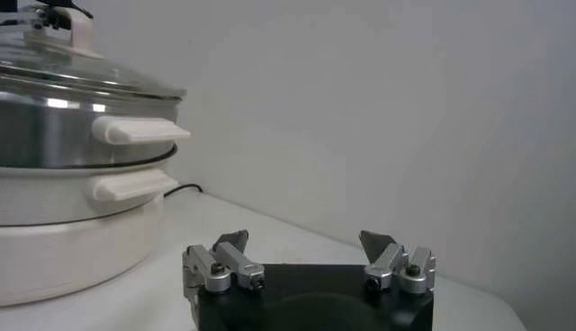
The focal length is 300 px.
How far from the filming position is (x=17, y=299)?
0.903 feet

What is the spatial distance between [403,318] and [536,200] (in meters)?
0.485

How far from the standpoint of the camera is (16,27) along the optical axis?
0.945ft

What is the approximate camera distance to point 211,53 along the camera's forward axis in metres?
0.639

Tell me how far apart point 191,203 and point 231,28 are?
1.238 ft

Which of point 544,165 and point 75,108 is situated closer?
point 75,108

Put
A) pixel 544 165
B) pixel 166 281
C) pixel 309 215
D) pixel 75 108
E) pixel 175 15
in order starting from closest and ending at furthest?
pixel 75 108 < pixel 166 281 < pixel 544 165 < pixel 309 215 < pixel 175 15

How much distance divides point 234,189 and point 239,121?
0.149 meters

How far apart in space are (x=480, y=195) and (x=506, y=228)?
67 mm

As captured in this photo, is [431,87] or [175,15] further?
[175,15]

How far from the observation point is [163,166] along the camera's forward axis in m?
0.356

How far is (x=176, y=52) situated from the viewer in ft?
2.193

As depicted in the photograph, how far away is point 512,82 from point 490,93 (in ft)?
0.108

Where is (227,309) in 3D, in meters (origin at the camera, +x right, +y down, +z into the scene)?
(-0.028, 0.062, 0.127)

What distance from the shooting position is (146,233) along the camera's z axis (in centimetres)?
36.4

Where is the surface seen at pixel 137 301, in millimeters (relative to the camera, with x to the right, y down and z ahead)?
(-177, 155, 335)

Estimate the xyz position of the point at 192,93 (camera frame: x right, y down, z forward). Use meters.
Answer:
(-0.226, -0.168, 0.668)

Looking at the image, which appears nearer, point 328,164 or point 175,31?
point 328,164

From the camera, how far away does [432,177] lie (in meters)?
0.514

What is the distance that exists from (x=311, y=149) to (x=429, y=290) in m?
0.444

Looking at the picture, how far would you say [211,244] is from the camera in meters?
0.484

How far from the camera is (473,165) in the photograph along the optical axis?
0.490 metres

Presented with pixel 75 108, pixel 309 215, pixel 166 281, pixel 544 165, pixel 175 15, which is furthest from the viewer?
pixel 175 15
